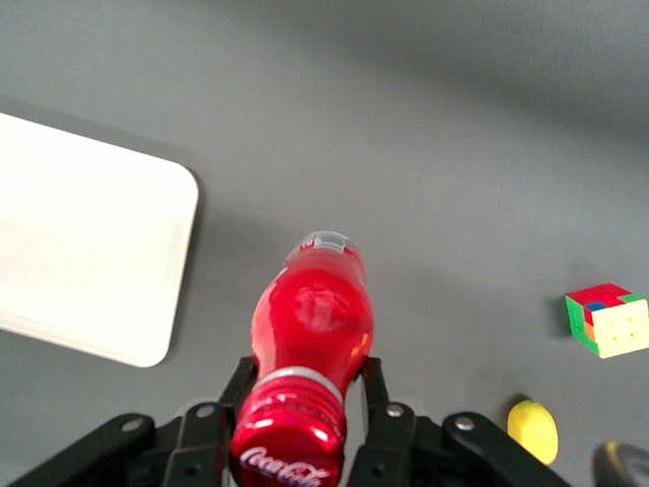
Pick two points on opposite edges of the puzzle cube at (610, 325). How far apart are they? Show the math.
True span ≈ 8.0 cm
Opposite edges: (601, 285), (618, 355)
Span in the image = √((618 - 601)² + (355 - 285)²) = 72 px
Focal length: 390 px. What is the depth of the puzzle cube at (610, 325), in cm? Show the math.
Depth = focal length × true span / span in the image = 390 × 8.0 / 72 = 43.3 cm
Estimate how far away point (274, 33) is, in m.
0.418
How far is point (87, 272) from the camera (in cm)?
48.3
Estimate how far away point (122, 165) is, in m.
0.454
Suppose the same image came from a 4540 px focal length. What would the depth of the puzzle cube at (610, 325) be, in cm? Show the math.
Depth = focal length × true span / span in the image = 4540 × 8.0 / 72 = 504.4 cm
